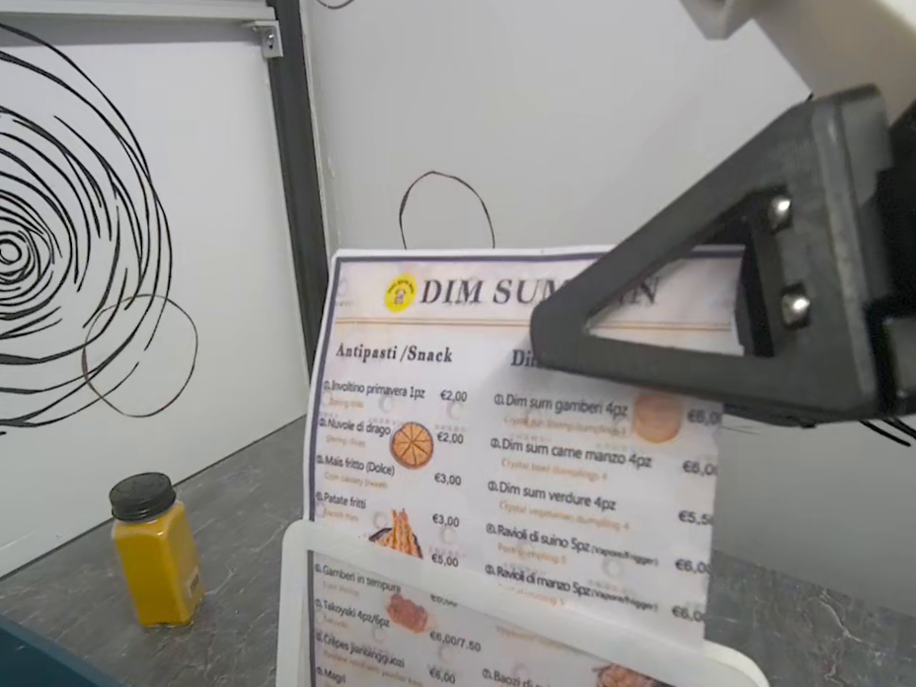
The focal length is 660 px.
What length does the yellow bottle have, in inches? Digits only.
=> 4.5
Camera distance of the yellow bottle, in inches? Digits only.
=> 18.6
